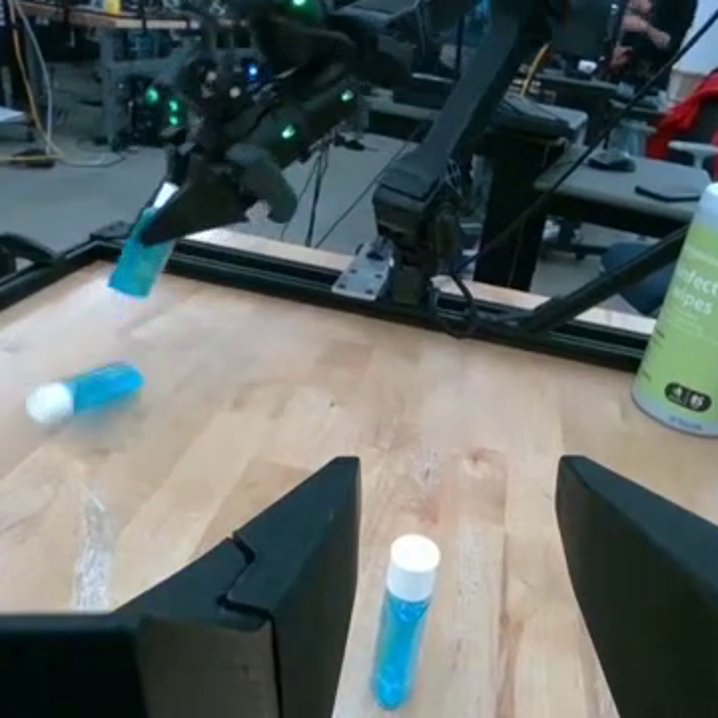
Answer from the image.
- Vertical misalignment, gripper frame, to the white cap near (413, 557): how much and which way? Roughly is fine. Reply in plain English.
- Roughly 5 inches down.
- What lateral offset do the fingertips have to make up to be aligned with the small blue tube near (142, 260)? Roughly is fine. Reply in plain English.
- Estimate: 8 inches left.
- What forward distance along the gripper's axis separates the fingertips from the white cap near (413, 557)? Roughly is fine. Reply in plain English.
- Approximately 6 inches.
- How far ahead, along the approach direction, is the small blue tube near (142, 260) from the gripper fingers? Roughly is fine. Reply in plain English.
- Estimated 15 inches.
